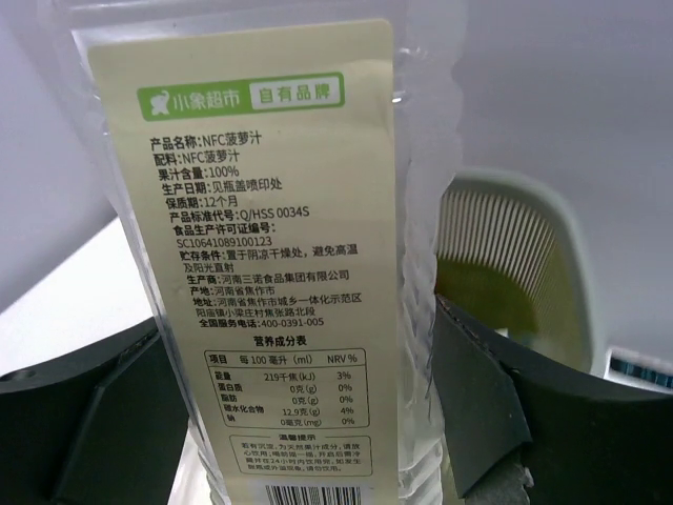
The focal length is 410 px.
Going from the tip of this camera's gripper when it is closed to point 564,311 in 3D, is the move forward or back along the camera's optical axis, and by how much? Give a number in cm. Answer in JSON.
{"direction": "forward", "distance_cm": 17.1}

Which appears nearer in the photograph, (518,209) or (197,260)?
(197,260)

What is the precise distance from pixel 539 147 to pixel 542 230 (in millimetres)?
119

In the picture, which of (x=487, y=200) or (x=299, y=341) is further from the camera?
(x=487, y=200)

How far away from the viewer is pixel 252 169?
0.082 m

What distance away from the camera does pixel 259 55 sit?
2.88 inches

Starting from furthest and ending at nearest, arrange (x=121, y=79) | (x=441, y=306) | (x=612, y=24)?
(x=612, y=24) → (x=441, y=306) → (x=121, y=79)

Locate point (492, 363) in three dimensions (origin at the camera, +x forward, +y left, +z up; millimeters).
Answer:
(89, -34, -23)

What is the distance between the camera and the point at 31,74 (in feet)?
2.470

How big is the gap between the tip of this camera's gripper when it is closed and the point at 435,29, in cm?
34.0

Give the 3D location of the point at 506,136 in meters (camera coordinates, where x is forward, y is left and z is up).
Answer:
(0.434, -0.180, 0.130)

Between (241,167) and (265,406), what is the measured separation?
0.199 feet

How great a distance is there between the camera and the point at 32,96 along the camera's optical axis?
76.3cm

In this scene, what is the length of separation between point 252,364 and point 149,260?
0.112 feet

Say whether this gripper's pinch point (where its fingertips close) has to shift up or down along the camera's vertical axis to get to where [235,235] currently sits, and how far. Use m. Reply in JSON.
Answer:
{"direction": "up", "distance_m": 0.022}

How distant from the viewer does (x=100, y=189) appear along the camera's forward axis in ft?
3.037

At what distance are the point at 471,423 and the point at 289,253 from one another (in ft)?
0.205

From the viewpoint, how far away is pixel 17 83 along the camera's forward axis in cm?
73.9

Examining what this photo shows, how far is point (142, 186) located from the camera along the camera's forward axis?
0.084 m

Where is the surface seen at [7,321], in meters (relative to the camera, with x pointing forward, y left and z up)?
(0.758, 0.612, -0.116)

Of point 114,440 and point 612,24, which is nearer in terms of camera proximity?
point 114,440

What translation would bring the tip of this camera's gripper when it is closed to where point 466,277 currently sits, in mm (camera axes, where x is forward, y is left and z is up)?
(302, -148, -4)

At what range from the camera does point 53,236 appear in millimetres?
861

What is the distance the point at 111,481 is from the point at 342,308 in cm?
5.9

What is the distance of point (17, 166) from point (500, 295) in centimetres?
87.5

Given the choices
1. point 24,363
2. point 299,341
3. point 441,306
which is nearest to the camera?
point 299,341

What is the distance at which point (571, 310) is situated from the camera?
0.304 meters
